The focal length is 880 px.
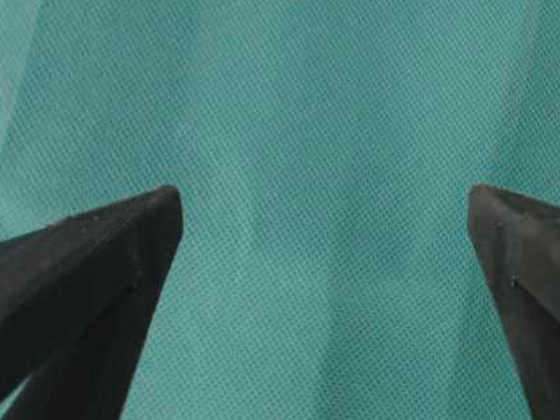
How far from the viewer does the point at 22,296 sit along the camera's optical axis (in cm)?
9.8

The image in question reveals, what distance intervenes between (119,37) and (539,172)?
0.400ft

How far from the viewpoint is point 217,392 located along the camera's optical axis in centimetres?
22.8

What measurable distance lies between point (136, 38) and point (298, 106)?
4.7 centimetres

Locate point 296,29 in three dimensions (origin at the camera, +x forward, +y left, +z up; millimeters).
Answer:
(242, -4, 50)

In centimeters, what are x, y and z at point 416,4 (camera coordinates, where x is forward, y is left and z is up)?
(24.7, -3.9, 5.8)

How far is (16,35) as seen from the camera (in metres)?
0.232

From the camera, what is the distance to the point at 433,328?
0.237m

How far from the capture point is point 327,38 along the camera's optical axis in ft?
0.795

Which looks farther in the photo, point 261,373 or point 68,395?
point 261,373

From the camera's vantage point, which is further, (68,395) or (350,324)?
(350,324)

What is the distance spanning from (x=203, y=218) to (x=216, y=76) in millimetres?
39

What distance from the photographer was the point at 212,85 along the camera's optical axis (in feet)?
0.777

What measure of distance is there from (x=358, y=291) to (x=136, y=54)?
0.087 meters

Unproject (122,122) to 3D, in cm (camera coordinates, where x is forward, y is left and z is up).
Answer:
(23.3, 4.2, 2.3)

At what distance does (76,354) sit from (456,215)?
0.137m

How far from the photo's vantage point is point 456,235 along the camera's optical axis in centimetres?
24.0

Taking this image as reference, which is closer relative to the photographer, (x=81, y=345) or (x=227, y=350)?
(x=81, y=345)

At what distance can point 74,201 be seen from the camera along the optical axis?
22.9cm

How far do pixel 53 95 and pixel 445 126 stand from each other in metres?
0.107

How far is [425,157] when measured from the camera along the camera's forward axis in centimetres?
24.2
